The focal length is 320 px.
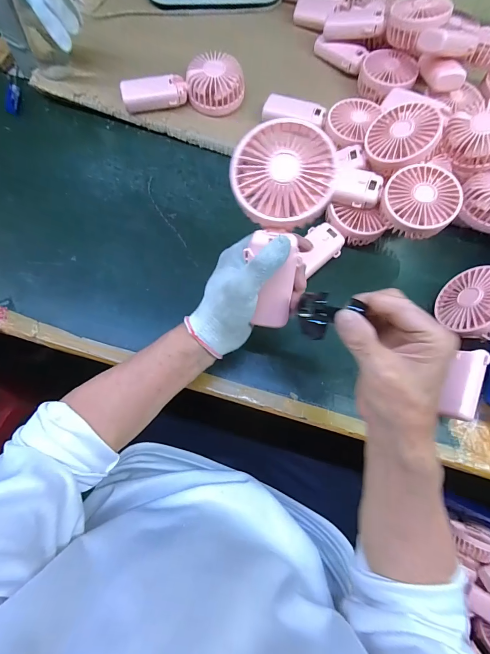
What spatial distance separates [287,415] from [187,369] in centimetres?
13.9

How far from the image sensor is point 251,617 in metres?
0.265

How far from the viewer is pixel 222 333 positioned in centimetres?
29.8

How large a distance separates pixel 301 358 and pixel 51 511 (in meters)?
0.301

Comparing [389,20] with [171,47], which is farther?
[171,47]

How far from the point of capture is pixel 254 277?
0.892 ft

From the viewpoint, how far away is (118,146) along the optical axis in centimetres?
49.5

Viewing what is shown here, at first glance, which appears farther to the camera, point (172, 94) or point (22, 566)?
point (172, 94)

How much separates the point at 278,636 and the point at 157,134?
626 mm

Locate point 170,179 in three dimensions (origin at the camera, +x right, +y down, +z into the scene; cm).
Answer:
(-11.0, -21.8, 48.0)

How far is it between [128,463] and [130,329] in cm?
20.4

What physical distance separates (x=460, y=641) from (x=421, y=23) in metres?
0.754

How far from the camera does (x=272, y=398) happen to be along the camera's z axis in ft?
1.260

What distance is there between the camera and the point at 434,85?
47.2cm

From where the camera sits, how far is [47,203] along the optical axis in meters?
0.448

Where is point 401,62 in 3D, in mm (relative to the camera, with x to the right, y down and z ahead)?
(242, -408, 502)

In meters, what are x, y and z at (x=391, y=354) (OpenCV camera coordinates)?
(0.111, 0.021, 0.246)

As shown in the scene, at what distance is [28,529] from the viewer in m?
0.236

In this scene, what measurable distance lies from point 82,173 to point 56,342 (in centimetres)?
25.6

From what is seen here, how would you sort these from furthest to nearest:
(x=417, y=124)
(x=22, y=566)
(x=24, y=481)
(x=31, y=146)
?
(x=31, y=146)
(x=417, y=124)
(x=24, y=481)
(x=22, y=566)

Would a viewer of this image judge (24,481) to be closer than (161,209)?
Yes

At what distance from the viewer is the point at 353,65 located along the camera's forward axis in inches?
21.08

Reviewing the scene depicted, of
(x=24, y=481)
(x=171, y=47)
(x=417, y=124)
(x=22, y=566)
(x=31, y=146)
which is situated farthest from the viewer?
(x=171, y=47)
